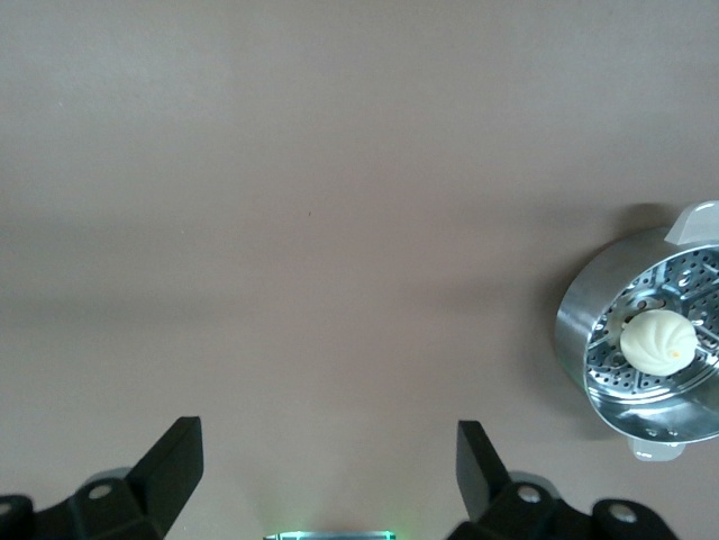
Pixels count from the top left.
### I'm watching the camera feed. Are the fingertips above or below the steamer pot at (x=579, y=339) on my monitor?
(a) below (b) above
a

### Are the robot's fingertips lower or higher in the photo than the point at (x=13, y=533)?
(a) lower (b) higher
b

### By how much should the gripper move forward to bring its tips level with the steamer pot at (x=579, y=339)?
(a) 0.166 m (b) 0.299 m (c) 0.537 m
b

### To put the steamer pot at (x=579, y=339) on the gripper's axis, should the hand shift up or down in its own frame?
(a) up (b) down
b

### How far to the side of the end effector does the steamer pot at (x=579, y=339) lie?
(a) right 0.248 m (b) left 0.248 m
a

